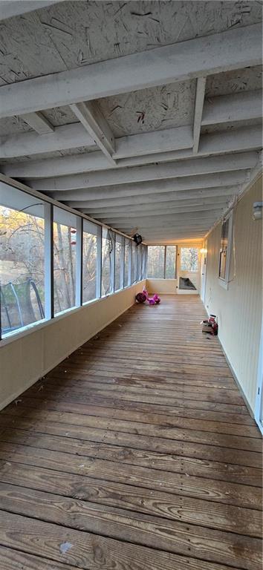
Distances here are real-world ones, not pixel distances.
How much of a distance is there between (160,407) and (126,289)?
5.29 metres

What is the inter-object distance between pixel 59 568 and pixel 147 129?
8.73 ft

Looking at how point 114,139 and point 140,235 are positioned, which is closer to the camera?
point 114,139

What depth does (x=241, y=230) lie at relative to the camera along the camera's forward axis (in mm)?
3125

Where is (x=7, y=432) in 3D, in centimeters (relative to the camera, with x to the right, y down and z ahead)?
(-105, 125, 209)

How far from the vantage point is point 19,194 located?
280cm

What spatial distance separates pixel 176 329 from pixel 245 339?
9.24 ft

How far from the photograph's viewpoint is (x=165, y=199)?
3.42 m

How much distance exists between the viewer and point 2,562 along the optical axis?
119 cm

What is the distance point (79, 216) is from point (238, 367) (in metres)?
3.35

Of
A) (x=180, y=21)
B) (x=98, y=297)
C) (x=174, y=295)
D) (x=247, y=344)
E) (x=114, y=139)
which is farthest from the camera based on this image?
(x=174, y=295)

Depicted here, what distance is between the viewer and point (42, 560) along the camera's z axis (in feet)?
3.91

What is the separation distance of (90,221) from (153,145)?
3.02m

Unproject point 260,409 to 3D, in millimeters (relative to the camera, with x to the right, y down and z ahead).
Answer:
(1138, 1099, 2180)

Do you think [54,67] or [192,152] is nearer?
[54,67]

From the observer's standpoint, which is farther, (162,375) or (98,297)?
(98,297)

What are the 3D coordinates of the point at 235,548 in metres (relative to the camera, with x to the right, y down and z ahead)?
(0.53, 1.33, 1.25)

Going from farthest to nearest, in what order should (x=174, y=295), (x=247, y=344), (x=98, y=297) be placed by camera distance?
(x=174, y=295) → (x=98, y=297) → (x=247, y=344)

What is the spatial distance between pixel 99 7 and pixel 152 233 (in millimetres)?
6554

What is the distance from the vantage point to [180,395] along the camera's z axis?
8.82ft

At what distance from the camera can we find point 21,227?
10.4 ft

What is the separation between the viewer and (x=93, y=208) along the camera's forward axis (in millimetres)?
4031

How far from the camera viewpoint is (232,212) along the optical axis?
366cm
